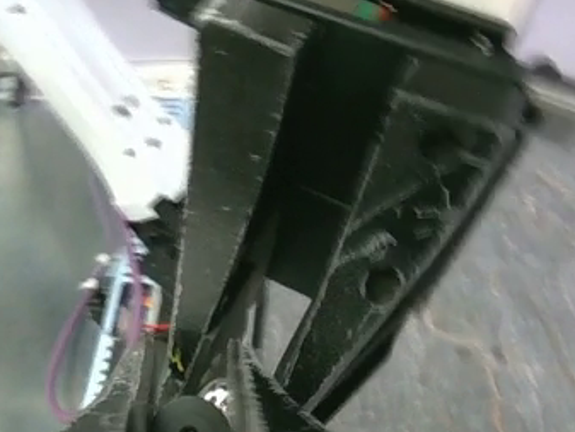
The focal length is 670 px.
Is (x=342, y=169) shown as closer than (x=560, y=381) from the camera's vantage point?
Yes

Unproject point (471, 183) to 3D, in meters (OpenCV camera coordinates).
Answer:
(0.034, -0.006, 0.130)

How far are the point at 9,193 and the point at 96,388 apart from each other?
25.0 cm

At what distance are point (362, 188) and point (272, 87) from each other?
27 mm

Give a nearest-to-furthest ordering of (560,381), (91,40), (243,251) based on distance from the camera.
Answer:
1. (243,251)
2. (91,40)
3. (560,381)

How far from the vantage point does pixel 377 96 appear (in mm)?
140

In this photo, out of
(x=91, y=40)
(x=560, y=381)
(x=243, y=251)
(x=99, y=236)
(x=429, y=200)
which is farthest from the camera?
(x=99, y=236)

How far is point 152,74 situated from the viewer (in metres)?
0.77

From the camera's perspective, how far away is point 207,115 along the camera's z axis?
0.14 meters

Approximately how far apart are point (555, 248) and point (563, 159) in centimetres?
10.6

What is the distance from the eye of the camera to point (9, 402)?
20.27 inches

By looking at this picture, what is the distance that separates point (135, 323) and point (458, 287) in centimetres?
27.3

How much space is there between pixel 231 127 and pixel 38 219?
0.55m

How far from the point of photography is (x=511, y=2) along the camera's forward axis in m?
0.14

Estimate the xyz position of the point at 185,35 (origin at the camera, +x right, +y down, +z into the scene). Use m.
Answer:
(-0.118, -0.205, 0.768)

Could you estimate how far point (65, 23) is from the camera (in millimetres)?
414

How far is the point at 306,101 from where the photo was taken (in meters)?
0.15

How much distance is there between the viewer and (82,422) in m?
0.10

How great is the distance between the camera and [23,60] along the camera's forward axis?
41.5 cm

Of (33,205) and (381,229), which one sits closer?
(381,229)

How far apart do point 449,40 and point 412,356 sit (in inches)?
16.93

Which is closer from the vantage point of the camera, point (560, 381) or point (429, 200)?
point (429, 200)

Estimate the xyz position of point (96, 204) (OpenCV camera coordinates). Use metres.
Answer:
(-0.189, -0.012, 0.646)
